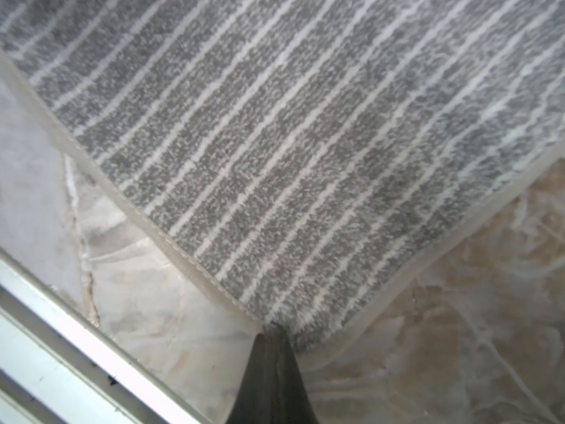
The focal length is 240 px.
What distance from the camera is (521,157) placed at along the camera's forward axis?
4.00 inches

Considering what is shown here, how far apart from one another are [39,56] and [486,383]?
230 mm

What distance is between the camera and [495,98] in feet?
0.319

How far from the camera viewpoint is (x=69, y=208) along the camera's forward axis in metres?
0.098

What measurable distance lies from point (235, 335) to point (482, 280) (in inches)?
4.37

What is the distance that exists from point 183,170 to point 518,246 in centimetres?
14.6

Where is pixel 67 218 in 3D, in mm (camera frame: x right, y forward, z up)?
(-94, 99, -3)

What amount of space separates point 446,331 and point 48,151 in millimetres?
187

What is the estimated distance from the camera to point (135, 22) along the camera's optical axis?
9.0cm

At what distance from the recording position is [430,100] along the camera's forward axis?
9.6 cm

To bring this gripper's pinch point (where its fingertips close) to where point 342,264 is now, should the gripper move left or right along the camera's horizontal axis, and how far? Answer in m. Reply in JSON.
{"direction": "right", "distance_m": 0.029}

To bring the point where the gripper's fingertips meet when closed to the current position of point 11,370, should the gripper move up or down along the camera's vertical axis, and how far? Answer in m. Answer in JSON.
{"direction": "down", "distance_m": 0.017}

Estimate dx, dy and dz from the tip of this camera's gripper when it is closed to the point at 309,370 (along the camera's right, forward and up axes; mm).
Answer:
(15, 11, -15)

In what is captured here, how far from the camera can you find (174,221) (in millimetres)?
97

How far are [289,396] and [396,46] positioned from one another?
118mm

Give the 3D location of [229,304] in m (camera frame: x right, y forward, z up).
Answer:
(-0.023, 0.102, -0.037)

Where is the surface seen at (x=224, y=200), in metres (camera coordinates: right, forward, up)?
(-0.024, 0.096, 0.004)

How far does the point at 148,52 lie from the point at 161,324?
106 mm

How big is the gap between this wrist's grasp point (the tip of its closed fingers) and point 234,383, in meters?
0.030

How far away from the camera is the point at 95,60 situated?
0.090m

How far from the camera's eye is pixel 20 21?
8.9 cm

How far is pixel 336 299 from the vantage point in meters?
0.104
